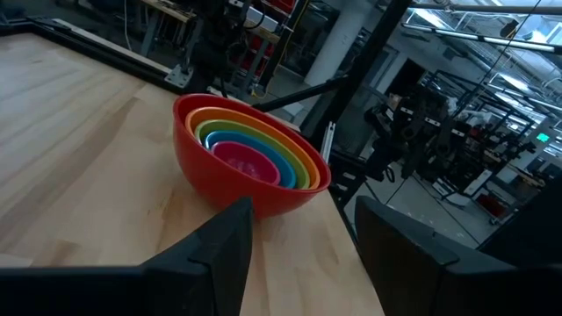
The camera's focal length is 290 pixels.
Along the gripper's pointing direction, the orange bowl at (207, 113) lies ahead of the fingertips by 0.367 m.
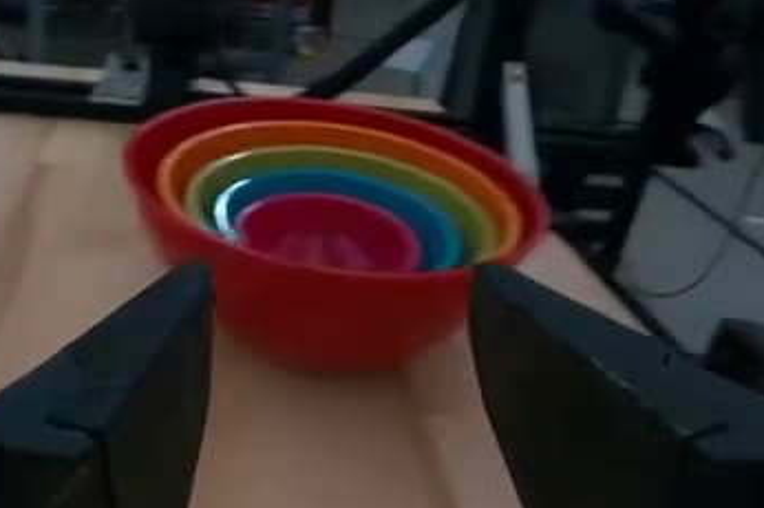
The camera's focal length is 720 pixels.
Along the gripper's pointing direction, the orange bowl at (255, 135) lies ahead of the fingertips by 0.398 m.
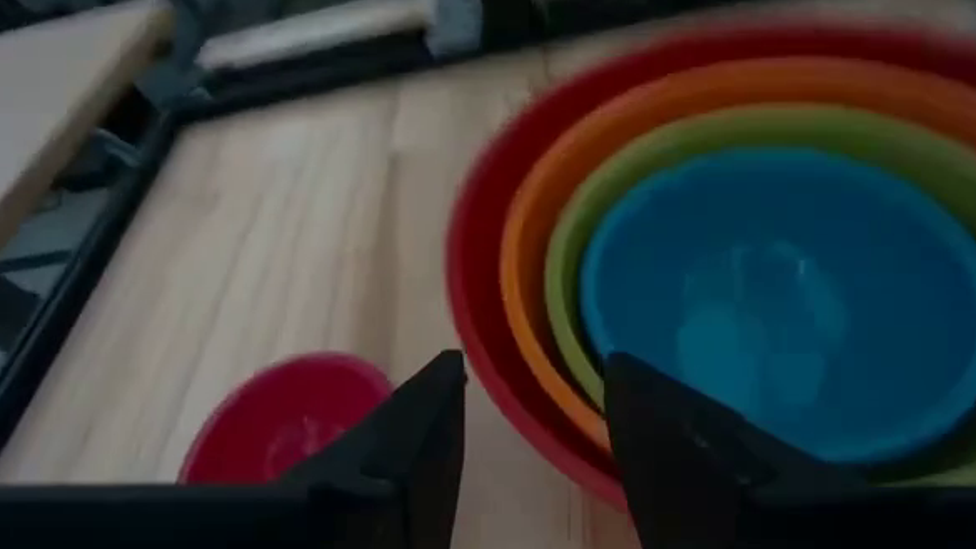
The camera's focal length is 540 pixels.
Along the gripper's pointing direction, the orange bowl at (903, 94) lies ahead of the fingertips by 0.148 m.
